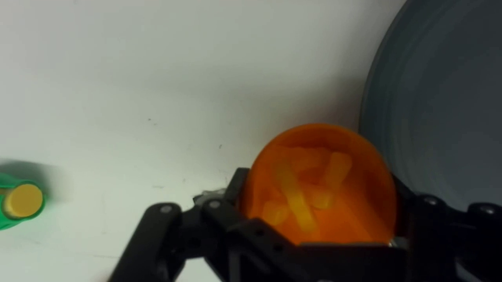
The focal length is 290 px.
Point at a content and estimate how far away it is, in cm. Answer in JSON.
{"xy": [297, 203], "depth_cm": 14.2}
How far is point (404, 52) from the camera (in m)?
0.184
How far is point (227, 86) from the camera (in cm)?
21.3
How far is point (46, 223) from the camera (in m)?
0.254
